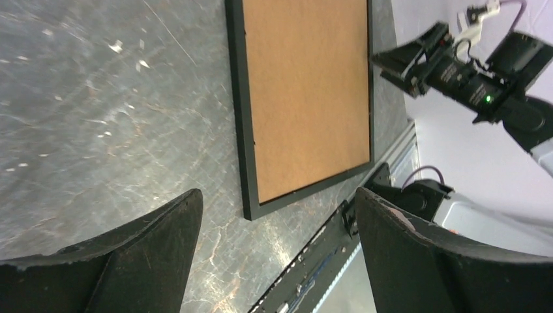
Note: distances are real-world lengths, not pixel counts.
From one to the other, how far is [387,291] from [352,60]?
483mm

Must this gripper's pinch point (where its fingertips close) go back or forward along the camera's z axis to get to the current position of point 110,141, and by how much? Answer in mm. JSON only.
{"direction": "forward", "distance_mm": 96}

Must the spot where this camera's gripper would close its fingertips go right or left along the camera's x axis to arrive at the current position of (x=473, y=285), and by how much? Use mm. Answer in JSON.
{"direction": "right", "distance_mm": 41}

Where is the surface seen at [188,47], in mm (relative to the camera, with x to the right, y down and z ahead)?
(-96, -114, 292)

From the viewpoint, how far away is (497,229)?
44.4 centimetres

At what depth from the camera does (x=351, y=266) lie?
1.889ft

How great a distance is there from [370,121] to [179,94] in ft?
1.334

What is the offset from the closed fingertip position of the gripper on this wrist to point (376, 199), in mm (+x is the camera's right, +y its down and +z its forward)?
(42, -1, -32)

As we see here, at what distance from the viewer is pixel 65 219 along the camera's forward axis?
0.227 metres

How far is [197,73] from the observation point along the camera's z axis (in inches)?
11.82

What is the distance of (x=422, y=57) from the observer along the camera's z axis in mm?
469

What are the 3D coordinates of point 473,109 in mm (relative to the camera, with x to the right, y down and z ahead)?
(312, -77, 452)

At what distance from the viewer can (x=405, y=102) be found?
0.757 metres

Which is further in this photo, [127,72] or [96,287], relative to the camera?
[127,72]

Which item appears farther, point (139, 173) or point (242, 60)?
point (242, 60)

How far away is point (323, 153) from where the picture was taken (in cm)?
46.7

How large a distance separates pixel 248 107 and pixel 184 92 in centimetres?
8.0

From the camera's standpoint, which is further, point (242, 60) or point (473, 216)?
point (473, 216)

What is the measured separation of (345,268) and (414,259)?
0.523m

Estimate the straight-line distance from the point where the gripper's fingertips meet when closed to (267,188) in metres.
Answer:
0.228

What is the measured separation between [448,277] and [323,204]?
0.433 metres

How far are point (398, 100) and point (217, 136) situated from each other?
0.529m

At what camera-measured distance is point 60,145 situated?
221 mm

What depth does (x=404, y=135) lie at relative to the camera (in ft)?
2.411

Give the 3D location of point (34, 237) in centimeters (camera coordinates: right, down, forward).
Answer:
(-18.9, 6.1, 21.4)

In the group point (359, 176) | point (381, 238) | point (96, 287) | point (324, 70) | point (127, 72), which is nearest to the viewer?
point (96, 287)

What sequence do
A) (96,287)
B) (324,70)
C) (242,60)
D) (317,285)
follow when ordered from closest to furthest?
(96,287) < (242,60) < (324,70) < (317,285)
